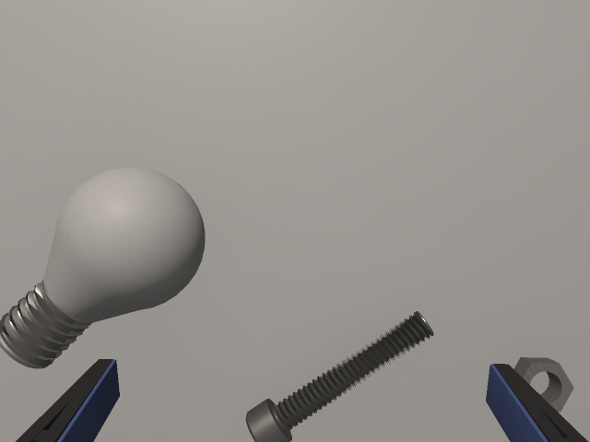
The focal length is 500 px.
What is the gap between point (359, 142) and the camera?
0.143m

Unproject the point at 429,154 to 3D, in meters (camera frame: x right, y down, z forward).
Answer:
(0.038, -0.019, 0.143)

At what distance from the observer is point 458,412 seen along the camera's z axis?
140mm

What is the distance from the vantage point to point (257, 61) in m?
0.144

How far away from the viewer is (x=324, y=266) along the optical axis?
5.57 inches

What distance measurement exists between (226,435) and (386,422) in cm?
4.5

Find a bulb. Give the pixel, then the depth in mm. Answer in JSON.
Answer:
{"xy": [107, 261], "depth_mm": 107}

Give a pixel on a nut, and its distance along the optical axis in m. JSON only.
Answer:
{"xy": [555, 377], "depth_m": 0.135}

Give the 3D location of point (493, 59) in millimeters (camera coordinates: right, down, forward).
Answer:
(57, -46, 144)

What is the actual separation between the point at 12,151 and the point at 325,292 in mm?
100

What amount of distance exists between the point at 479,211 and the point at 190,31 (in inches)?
3.86

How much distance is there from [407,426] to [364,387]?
0.016m

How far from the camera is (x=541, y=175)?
142 millimetres

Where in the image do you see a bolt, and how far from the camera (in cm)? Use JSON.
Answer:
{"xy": [317, 394], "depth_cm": 13.0}

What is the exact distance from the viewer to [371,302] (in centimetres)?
14.1

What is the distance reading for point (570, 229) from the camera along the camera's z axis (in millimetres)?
142

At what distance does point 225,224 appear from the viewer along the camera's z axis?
0.142m
